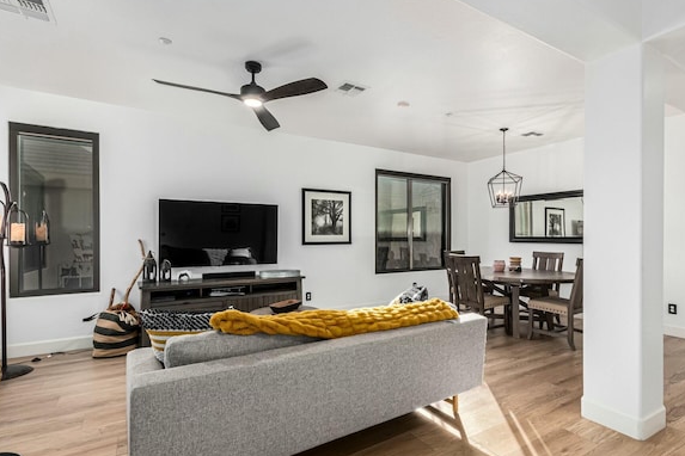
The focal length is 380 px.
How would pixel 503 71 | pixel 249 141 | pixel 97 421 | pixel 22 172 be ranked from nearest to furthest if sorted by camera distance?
pixel 97 421 → pixel 503 71 → pixel 22 172 → pixel 249 141

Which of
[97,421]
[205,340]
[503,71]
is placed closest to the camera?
[205,340]

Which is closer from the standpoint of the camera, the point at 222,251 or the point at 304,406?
the point at 304,406

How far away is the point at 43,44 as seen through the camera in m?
2.91

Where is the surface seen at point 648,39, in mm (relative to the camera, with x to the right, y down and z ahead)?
(1752, -1076, 2165)

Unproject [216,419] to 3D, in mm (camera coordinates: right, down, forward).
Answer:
(-523, 803, 1600)

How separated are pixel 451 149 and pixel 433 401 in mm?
4502

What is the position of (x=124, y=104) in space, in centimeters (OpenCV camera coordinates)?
(-232, -132, 422)

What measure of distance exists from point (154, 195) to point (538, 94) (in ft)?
13.8

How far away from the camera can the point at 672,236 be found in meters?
4.31

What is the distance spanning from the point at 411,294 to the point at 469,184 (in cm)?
489

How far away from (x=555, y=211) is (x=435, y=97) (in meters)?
2.99

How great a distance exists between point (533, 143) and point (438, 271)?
2535mm

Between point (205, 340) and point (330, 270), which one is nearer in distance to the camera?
point (205, 340)

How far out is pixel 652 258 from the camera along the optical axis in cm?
219

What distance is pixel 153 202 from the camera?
446cm

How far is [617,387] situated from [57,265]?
16.3 feet

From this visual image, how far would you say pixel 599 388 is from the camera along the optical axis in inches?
91.2

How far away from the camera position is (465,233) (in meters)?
6.97

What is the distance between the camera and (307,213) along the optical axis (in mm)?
5422

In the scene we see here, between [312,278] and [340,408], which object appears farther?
[312,278]

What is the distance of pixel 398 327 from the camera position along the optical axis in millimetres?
2161

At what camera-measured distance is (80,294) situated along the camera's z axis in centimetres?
407
